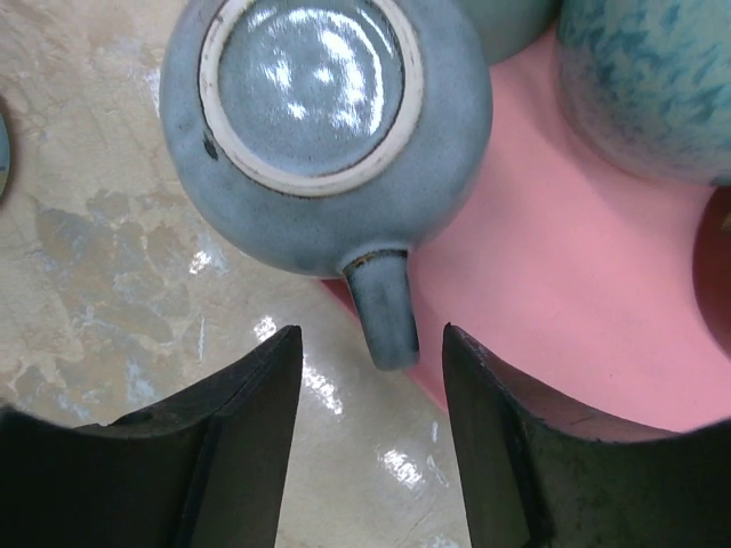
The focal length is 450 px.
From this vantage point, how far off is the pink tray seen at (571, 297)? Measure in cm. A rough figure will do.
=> 19
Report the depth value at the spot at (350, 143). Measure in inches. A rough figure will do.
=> 4
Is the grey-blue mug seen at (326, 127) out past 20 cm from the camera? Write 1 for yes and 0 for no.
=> 0
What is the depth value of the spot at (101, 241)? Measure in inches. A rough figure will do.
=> 8
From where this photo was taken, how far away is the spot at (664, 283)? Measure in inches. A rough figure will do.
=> 7
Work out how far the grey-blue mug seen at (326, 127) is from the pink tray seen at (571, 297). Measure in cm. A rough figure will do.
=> 14
